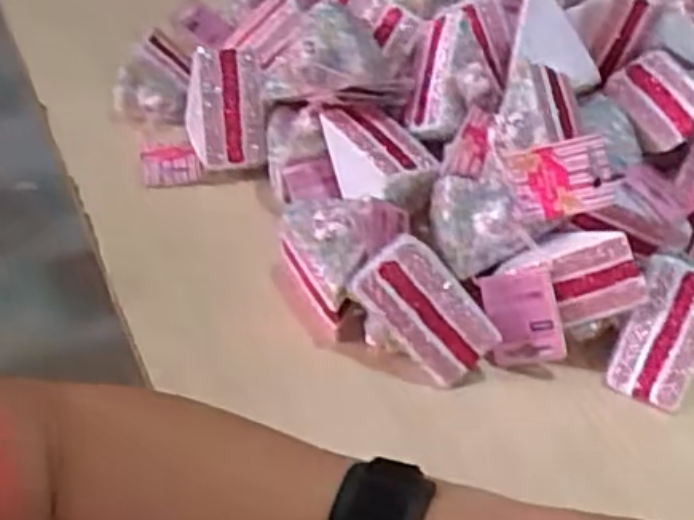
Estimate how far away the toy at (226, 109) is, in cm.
63.9
